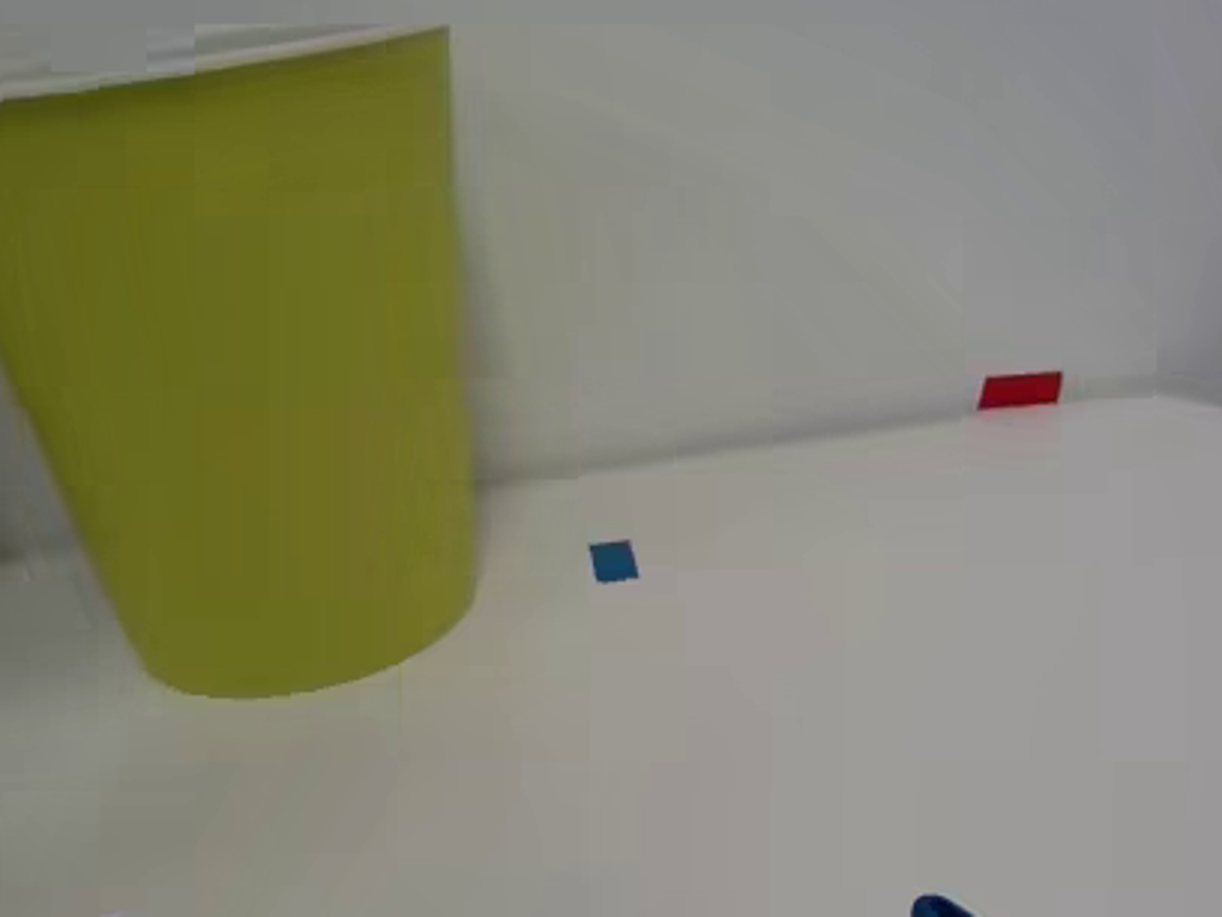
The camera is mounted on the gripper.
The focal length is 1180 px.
The light green bin has a width of 0.168m.
The estimated depth of the light green bin from the camera is 0.399m.
